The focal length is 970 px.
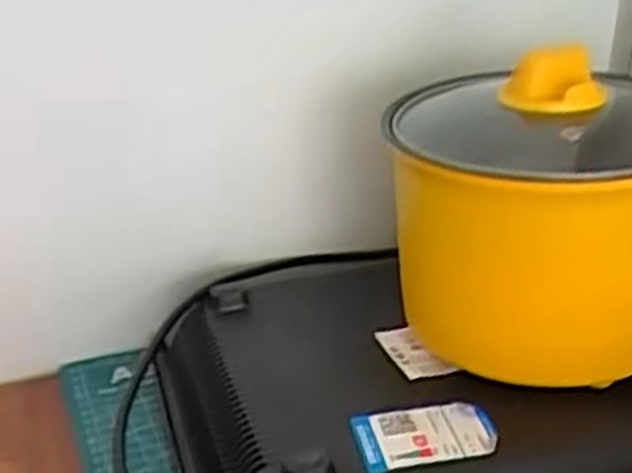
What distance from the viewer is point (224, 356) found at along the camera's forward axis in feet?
1.83

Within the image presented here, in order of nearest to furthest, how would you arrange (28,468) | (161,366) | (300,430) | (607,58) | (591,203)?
(591,203) < (300,430) < (28,468) < (161,366) < (607,58)

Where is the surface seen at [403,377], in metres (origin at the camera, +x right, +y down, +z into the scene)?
(0.046, 0.075, 0.515)

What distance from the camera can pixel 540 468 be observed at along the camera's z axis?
462 millimetres

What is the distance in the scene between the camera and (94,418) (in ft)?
1.89

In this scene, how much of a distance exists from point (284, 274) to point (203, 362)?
0.10 meters

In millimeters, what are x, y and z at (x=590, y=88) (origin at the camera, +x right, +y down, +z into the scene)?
(136, -73, 473)

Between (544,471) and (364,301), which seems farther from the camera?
(364,301)

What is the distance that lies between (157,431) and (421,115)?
235 millimetres

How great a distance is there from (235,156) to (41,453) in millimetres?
198

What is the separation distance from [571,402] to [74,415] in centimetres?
28.4

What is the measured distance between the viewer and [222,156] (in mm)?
560

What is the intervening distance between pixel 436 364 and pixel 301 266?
0.530 feet

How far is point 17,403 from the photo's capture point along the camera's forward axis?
0.60 meters

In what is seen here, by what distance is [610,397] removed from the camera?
0.48 m

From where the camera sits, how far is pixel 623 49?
693mm

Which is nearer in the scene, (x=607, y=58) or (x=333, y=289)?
(x=333, y=289)

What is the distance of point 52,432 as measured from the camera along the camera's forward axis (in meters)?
0.56

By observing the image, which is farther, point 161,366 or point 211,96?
point 161,366

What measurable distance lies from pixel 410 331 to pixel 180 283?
172 mm

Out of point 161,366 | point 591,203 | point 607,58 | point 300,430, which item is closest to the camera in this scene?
point 591,203

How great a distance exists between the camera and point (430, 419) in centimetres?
46.9

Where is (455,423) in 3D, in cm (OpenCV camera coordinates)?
(6.7, 9.0, 46.4)
